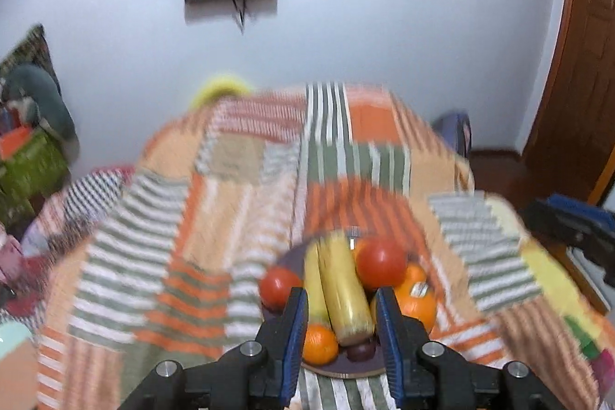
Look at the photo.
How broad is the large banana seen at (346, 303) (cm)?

4 centimetres.

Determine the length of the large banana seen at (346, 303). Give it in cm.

11 centimetres.

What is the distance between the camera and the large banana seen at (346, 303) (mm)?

250 millimetres.

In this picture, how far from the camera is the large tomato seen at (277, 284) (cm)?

27 centimetres.

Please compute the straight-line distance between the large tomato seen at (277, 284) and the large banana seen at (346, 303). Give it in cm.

7 centimetres.

